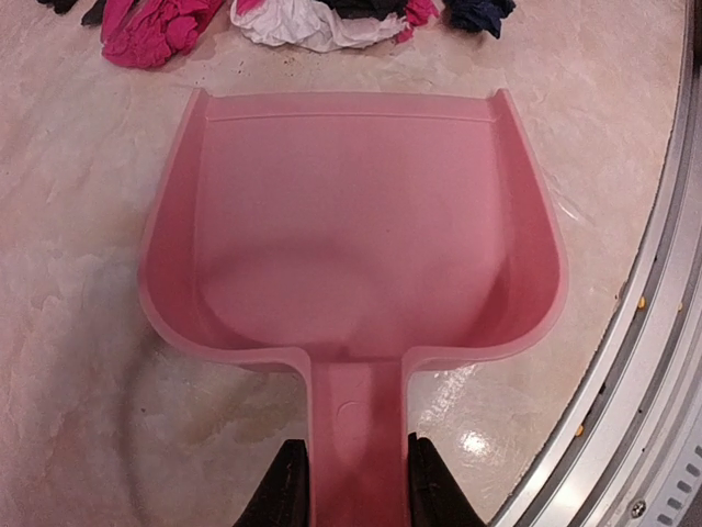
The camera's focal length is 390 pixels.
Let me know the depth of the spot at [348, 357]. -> The camera sees the spot at [348, 357] at a depth of 13.8 centimeters.
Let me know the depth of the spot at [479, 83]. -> The camera sees the spot at [479, 83] at a depth of 16.8 centimeters.
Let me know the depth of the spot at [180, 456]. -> The camera sees the spot at [180, 456] at a depth of 14.1 centimeters.
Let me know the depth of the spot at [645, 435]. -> The camera sees the spot at [645, 435] at a depth of 14.3 centimeters.
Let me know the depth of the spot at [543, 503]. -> The camera sees the spot at [543, 503] at a depth of 14.0 centimeters.
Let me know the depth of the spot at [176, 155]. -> The camera sees the spot at [176, 155] at a depth of 14.0 centimeters.
